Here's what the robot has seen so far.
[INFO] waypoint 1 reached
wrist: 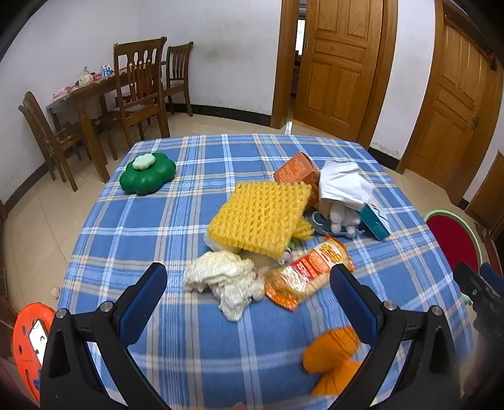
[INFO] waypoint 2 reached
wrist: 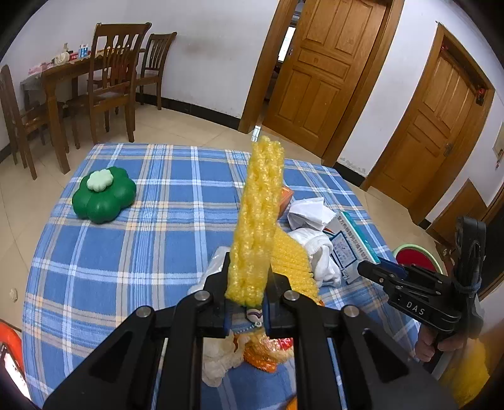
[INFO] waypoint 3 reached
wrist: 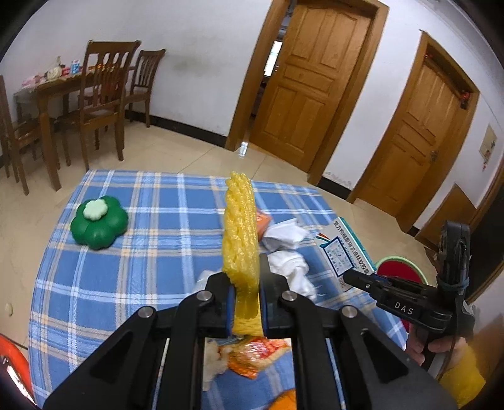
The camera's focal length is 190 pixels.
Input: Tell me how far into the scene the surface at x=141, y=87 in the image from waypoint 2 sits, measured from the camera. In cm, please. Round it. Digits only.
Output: 169
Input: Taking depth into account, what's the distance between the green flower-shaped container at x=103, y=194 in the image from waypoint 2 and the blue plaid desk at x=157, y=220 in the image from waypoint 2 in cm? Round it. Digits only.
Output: 8
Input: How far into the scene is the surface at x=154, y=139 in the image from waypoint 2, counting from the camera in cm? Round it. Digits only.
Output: 137
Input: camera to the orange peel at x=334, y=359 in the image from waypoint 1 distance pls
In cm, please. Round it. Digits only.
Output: 11
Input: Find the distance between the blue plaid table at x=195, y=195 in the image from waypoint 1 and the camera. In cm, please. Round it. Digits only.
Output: 26
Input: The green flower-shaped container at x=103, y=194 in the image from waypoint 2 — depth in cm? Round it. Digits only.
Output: 19
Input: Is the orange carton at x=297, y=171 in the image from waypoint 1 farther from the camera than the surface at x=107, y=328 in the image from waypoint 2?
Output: Yes
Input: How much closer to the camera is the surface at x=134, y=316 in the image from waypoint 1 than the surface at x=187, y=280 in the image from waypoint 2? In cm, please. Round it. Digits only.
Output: 12
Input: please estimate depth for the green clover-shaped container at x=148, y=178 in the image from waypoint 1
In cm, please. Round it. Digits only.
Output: 25
